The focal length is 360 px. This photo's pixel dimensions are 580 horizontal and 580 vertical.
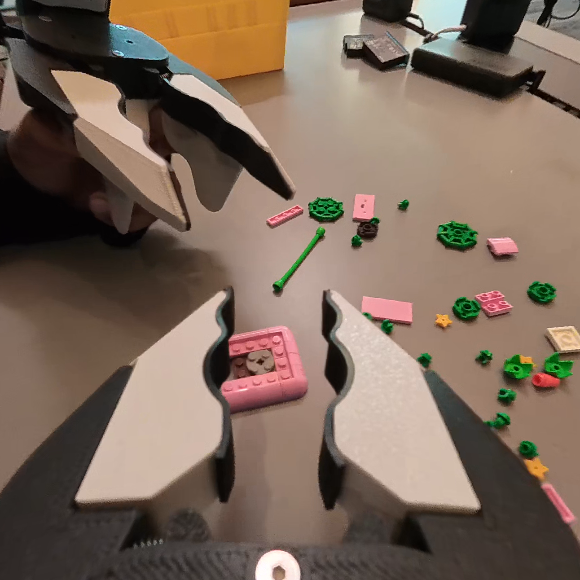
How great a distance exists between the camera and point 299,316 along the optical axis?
0.772 ft

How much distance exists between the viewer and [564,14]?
2.637 metres

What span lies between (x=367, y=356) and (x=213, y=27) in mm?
475

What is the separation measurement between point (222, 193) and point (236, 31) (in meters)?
0.333

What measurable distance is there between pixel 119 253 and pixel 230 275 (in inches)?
3.57

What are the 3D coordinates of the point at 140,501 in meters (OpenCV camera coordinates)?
(-0.026, 0.037, 0.058)

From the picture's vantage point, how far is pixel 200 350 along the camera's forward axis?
9.6cm

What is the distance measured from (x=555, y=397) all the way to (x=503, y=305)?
61 millimetres

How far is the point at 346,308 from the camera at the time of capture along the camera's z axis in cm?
11.8

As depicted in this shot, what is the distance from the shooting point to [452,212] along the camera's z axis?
0.306 meters

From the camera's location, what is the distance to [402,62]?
1.665ft

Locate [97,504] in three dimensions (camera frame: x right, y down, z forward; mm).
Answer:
(-33, 37, 58)

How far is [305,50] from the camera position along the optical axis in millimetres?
553

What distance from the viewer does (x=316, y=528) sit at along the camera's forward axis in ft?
0.504

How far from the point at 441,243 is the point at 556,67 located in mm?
393

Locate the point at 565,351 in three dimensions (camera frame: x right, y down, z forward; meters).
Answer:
(0.160, 0.038, 0.212)

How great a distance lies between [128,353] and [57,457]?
0.161 meters

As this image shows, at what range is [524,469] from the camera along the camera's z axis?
0.066m
